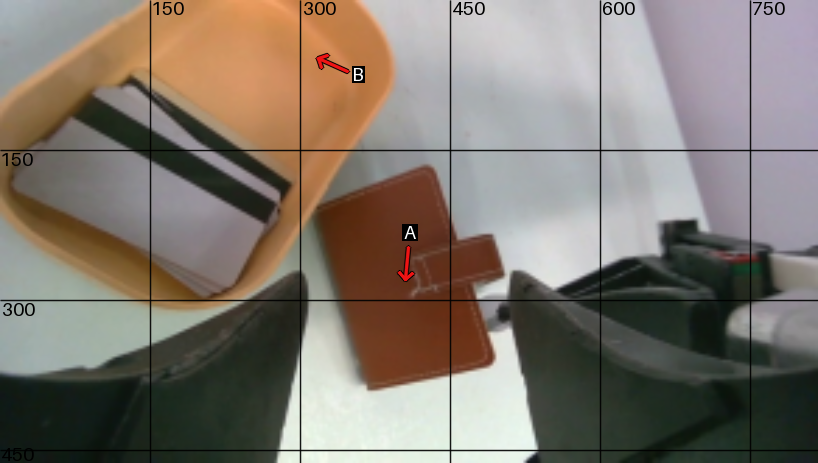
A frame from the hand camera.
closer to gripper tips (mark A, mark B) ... Mark A
